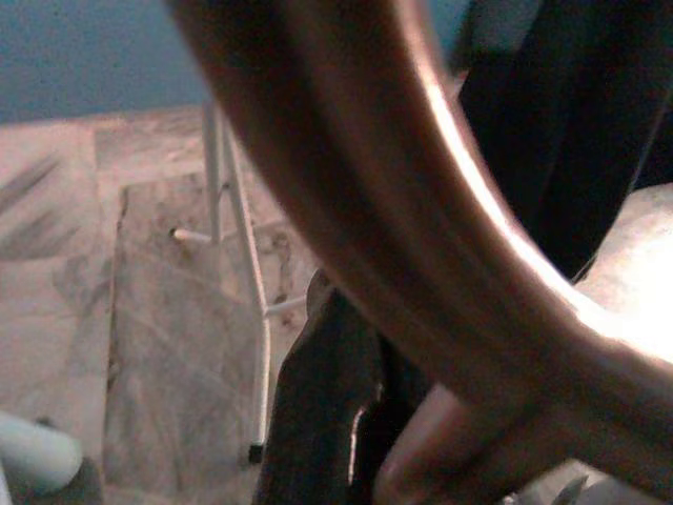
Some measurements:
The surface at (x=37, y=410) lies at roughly 771mm from the camera.
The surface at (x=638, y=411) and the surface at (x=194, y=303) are 965mm apart.
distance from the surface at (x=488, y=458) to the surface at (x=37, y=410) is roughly 951mm
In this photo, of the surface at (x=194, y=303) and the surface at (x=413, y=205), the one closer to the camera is the surface at (x=413, y=205).
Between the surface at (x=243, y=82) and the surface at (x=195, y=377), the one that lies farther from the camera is the surface at (x=195, y=377).
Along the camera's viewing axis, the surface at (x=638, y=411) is 49mm out.
